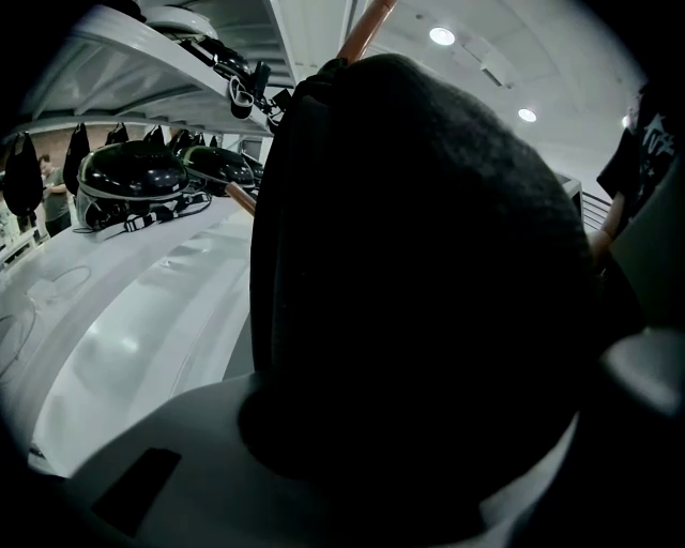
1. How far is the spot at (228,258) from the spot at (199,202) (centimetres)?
Approximately 52.2 cm.
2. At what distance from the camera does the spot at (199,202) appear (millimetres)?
Approximately 451 mm.
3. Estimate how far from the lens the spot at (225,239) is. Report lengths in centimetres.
Approximately 106.0 cm.
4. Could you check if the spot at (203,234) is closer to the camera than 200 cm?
Yes.
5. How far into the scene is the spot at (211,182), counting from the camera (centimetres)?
Approximately 57.6 cm.
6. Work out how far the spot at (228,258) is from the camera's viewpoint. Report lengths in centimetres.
Approximately 90.4 cm.
